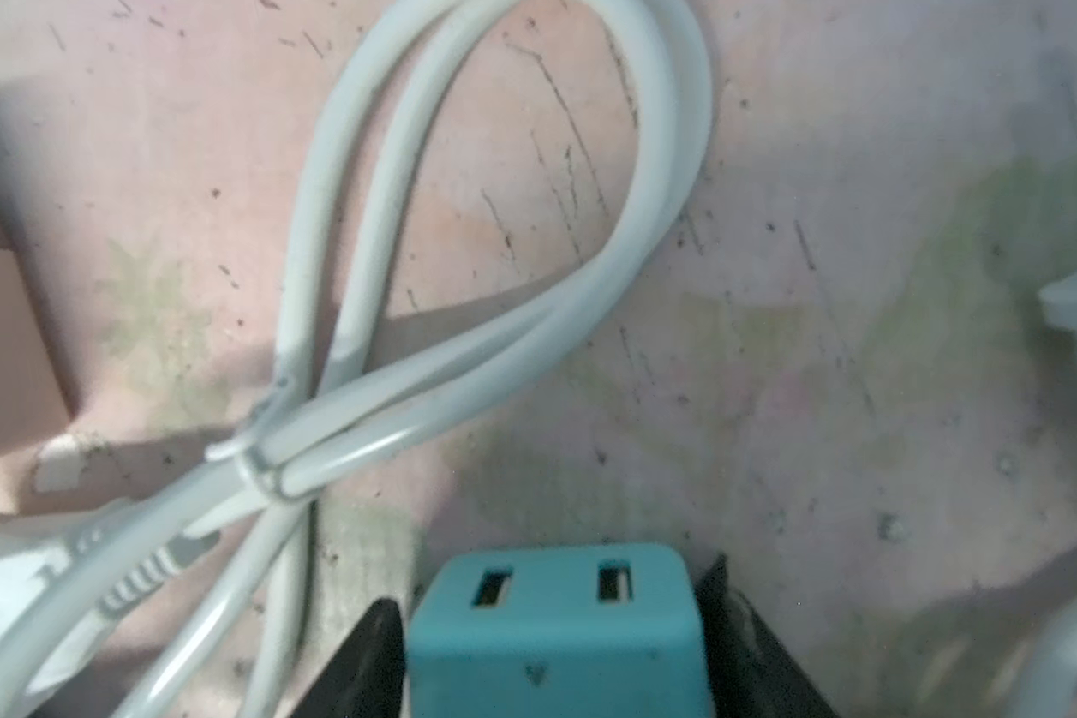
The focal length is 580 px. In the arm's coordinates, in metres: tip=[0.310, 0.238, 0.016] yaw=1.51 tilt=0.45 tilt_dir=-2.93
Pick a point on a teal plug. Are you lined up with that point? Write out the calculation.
Teal plug: pixel (559, 684)
Spot straight below the gripper: (544, 620)
Gap right in the picture ≈ 0.005 m
Gap up in the picture ≈ 0.006 m, after correcting for the viewing angle (in raw pixels, the point is below the landing spot)
Picture right, in the arm's axes = (cos(yaw), sin(yaw)) = (cos(1.51), sin(1.51)) = (0.061, 0.998)
Picture up, in the arm's axes = (-sin(yaw), cos(yaw)) = (-0.998, 0.061)
Move = gap right * picture right + gap up * picture up = 0.005 * (0.061, 0.998) + 0.006 * (-0.998, 0.061) = (-0.006, 0.005) m
Target = tip + move = (0.310, 0.238) + (-0.006, 0.005) = (0.304, 0.243) m
Distance to move = sqrt((-0.006)^2 + 0.005^2) = 0.008 m
Lined up (within 0.02 m)? 0.008 < 0.02, so yes
